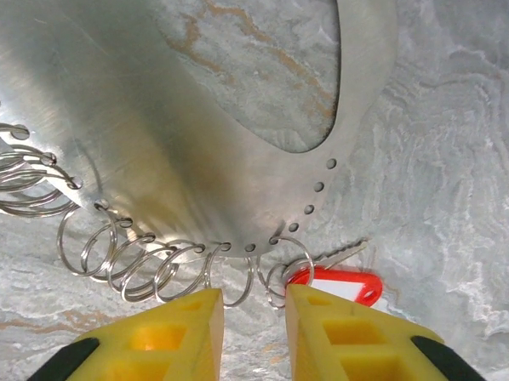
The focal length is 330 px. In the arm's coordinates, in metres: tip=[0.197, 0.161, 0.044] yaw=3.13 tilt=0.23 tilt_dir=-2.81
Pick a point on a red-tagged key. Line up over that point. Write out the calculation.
Red-tagged key: at (340, 283)
Where the gripper would land: (235, 240)
Error right in the image ≈ 0.045 m
Error up in the image ≈ -0.028 m
Image right, in the arm's axes = (cos(yaw), sin(yaw)) = (cos(3.13), sin(3.13)) = (-1.000, 0.012)
Image up, in the arm's axes = (-sin(yaw), cos(yaw)) = (-0.012, -1.000)
Move = error right × image right + error up × image up = 0.045 × (-1.000, 0.012) + (-0.028) × (-0.012, -1.000) = (-0.045, 0.029) m
Target = tip + move = (0.197, 0.161) + (-0.045, 0.029) = (0.152, 0.190) m
Distance to move = √((-0.045)² + 0.029²) = 0.054 m
Already lined up (within 0.02 m)? 0.054 ≥ 0.02, so no
